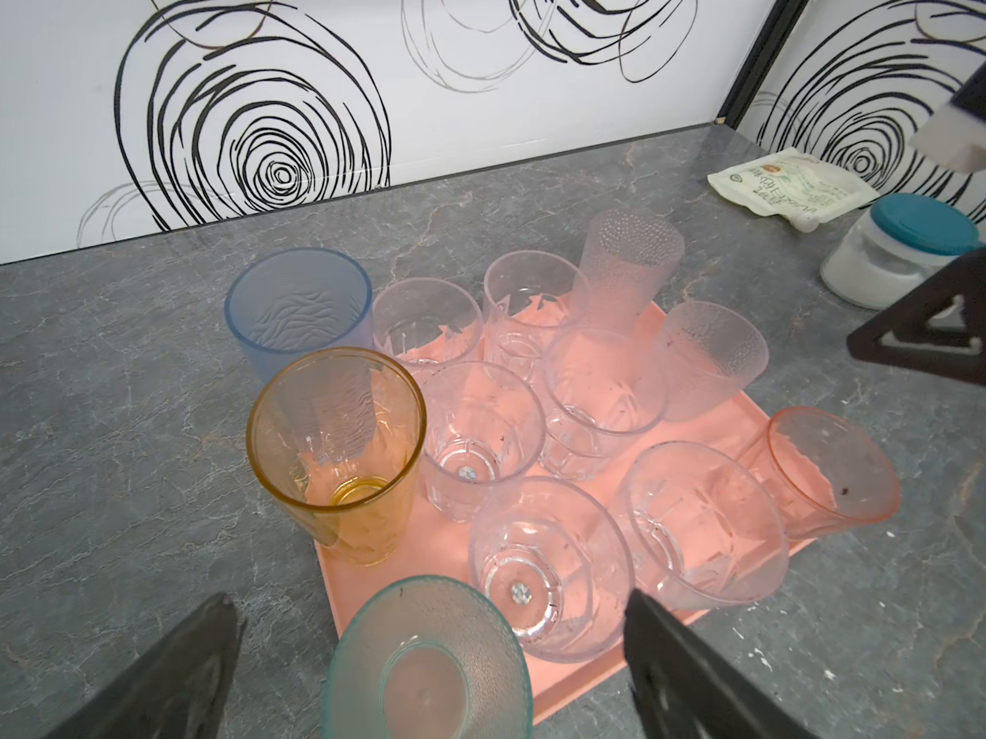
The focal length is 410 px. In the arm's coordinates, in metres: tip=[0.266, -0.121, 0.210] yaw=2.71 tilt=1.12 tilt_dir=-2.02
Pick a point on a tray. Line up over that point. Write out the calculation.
Tray: pixel (567, 698)
Where the gripper would land: (422, 659)
Error right in the picture ≈ 0.088 m
Error up in the picture ≈ -0.010 m
Picture right, in the arm's axes = (cos(yaw), sin(yaw)) = (cos(2.71), sin(2.71)) = (-0.908, 0.418)
Picture up, in the arm's axes = (-sin(yaw), cos(yaw)) = (-0.418, -0.908)
Move = error right · picture right + error up · picture up = 0.088 · (-0.908, 0.418) + (-0.010) · (-0.418, -0.908) = (-0.076, 0.046) m
Goal = tip + move = (0.266, -0.121) + (-0.076, 0.046) = (0.190, -0.075) m
Distance to move = √((-0.076)² + 0.046²) = 0.089 m
Lined up to begin with (within 0.02 m)? 0.089 ≥ 0.02, so no
